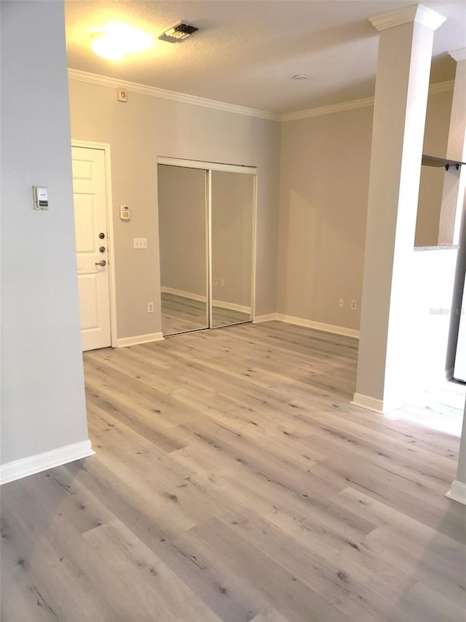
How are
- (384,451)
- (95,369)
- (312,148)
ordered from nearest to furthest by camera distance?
(384,451)
(95,369)
(312,148)

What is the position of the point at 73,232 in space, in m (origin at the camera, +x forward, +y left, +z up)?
(2.48, 0.86, 0.42)

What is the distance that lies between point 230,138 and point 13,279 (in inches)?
157

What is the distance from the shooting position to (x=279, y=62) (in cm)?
395

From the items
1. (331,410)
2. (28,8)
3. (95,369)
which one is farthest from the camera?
(95,369)

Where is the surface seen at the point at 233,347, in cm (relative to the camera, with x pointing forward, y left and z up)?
(505, 0, -40)

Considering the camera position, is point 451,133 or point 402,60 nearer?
point 402,60

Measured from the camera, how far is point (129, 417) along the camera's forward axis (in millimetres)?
3227

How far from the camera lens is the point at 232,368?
14.1 ft

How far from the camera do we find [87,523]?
2.11 metres

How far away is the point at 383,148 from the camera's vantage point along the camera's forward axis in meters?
3.13

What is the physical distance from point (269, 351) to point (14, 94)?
3.40 metres

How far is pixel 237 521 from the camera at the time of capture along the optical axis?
2135 millimetres

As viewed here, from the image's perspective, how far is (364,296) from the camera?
3373 mm

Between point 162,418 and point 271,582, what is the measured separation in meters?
1.60

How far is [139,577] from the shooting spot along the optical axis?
179 centimetres

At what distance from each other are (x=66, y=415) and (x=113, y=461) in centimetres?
38

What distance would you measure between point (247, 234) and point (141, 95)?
2.11 m

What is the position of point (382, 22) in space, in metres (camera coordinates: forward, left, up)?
(3.06, -0.99, 1.91)

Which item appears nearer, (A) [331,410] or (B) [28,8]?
(B) [28,8]

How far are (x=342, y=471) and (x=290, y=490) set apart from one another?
0.37 meters

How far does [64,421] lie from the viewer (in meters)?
2.61

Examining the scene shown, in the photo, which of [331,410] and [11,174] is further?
[331,410]
